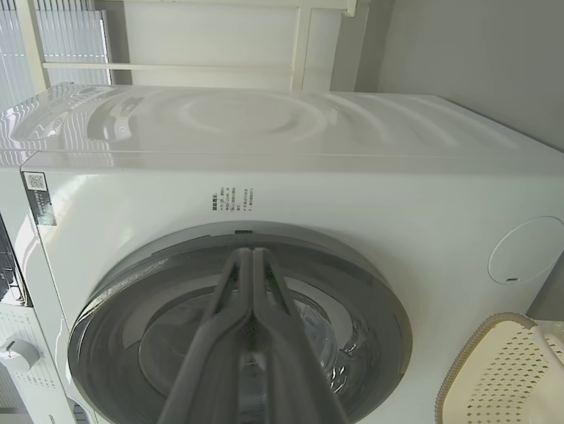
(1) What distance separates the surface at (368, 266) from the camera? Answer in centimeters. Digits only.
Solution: 44.6
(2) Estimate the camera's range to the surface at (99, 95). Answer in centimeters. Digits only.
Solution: 65.2
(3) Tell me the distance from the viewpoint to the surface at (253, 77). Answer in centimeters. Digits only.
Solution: 133.9
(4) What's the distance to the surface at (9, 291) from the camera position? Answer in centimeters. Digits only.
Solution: 42.8
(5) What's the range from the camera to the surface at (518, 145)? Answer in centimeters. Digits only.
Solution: 56.4
